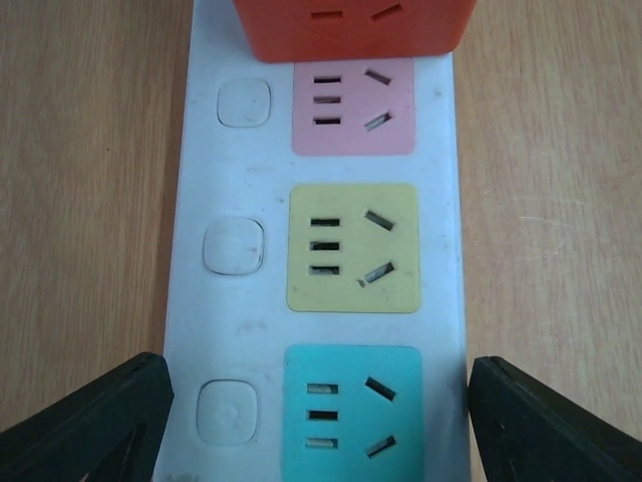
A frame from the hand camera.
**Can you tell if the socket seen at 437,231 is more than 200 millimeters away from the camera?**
no

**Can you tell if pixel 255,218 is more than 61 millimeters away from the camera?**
yes

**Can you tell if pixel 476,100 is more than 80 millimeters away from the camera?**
yes

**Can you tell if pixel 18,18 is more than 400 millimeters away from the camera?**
no

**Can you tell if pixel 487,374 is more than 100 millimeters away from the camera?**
no

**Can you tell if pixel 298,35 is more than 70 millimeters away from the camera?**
yes

